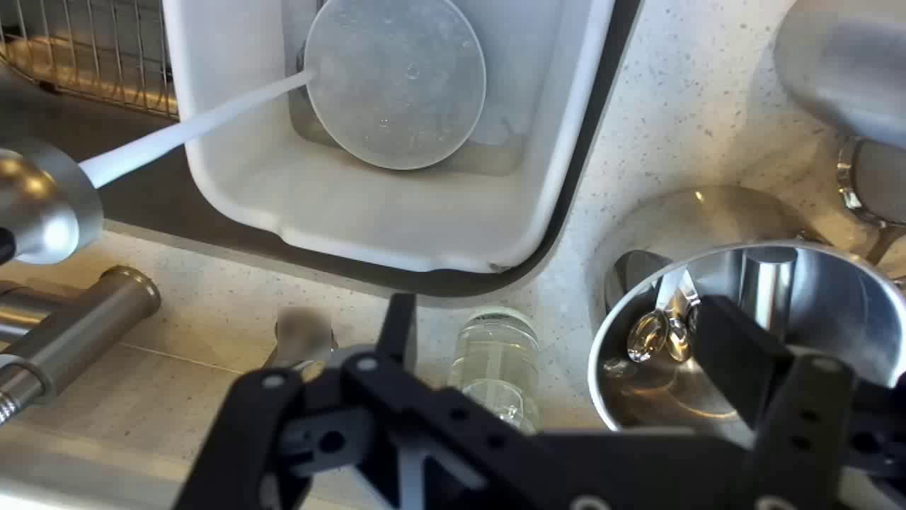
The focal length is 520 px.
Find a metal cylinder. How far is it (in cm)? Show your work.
Position in the image: (45, 360)
Endpoints: (48, 316), (86, 366)
Size in pixels = √((86 - 48)² + (366 - 316)²) = 63 px
True size ≈ 4.6 cm
Distance from the camera = focal length · true size / size in pixels = 520 · 4.6 / 63 = 38.0 cm
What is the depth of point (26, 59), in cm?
61.4
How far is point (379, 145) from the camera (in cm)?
52.3
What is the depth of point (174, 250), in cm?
43.6
